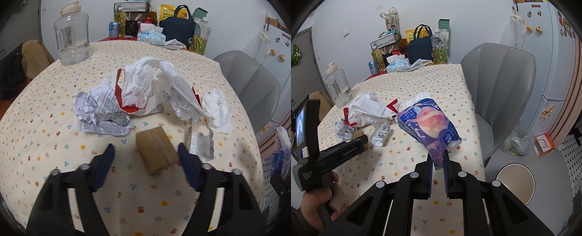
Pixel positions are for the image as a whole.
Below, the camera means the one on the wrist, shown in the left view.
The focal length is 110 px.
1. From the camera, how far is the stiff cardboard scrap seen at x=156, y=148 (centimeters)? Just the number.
10.8
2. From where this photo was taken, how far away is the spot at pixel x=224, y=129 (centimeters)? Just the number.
16.1
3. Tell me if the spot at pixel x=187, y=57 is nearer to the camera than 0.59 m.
Yes.
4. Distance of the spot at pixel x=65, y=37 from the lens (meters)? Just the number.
0.206
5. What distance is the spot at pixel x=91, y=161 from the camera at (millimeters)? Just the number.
79
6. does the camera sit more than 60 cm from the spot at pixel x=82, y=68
No.
